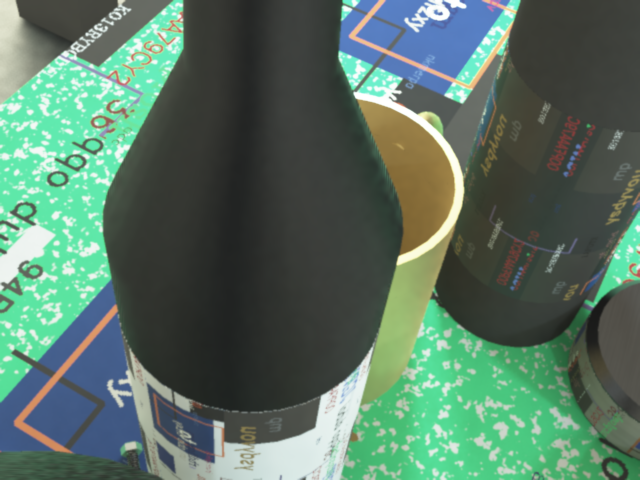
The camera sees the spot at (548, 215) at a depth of 0.341 meters.
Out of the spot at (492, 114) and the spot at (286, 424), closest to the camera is the spot at (286, 424).
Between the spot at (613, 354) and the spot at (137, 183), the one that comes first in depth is the spot at (137, 183).
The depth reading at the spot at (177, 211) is 0.183 meters.
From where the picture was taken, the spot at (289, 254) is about 0.185 meters away.
